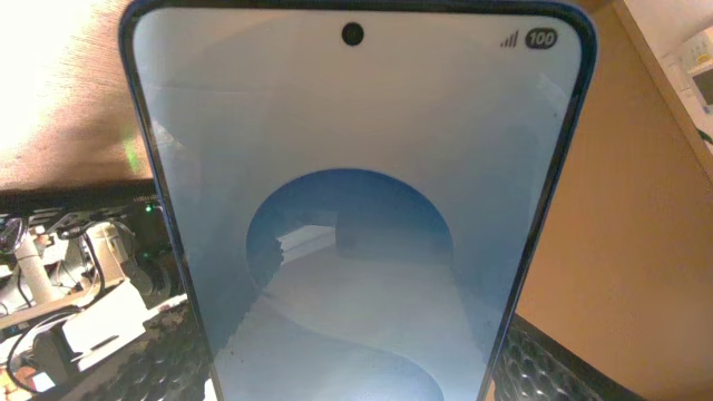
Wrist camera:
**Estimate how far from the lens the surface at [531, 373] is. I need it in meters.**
Depth: 0.076 m.

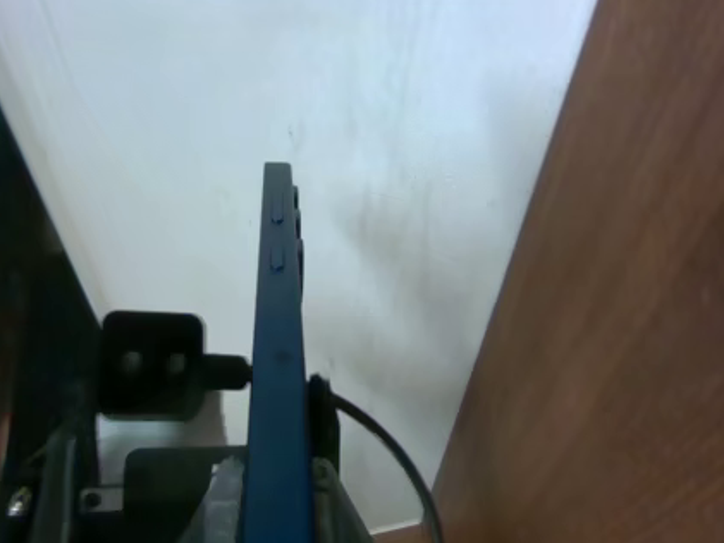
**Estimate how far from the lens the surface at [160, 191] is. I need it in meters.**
Depth: 0.386 m.

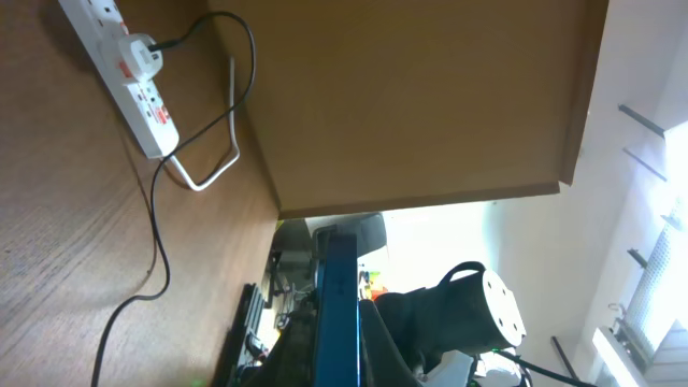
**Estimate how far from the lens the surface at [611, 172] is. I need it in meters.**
Depth: 2.801 m.

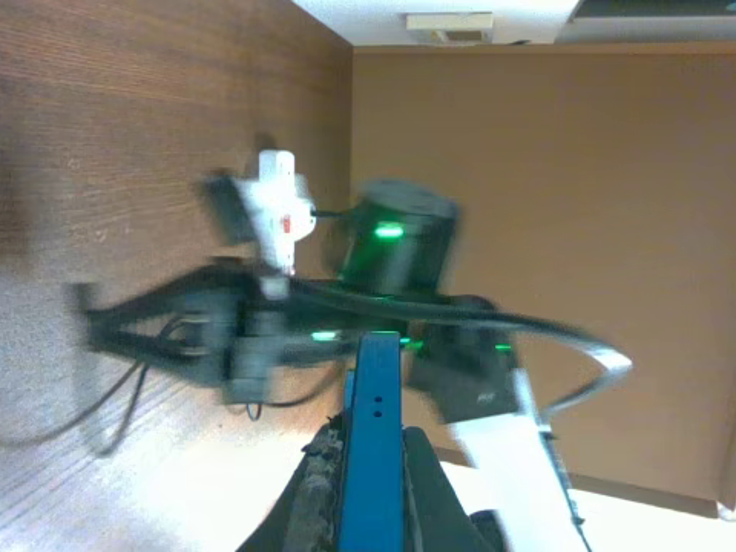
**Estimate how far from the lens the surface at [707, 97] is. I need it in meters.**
Depth: 0.810 m.

